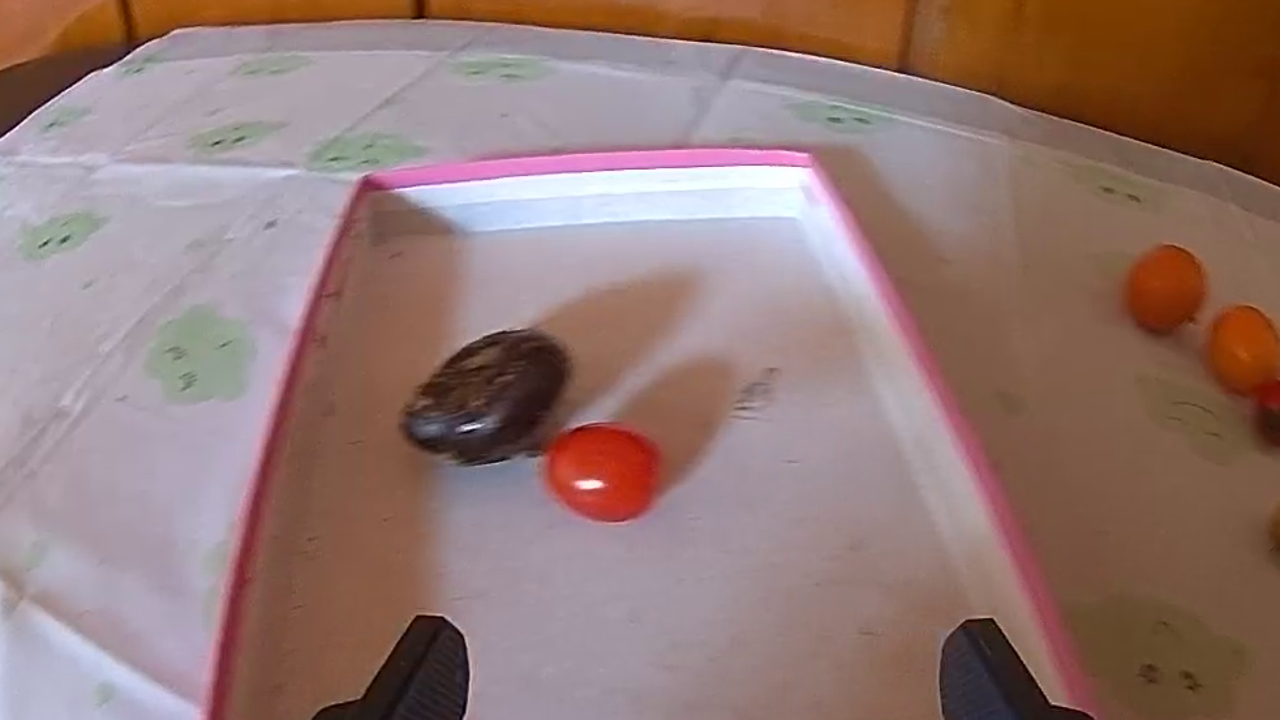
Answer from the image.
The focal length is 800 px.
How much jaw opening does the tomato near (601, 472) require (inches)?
1.2in
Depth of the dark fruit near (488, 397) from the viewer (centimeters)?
20.9cm
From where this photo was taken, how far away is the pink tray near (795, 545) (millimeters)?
218mm
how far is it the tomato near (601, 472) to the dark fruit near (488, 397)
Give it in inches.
1.5in
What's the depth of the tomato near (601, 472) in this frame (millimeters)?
205mm
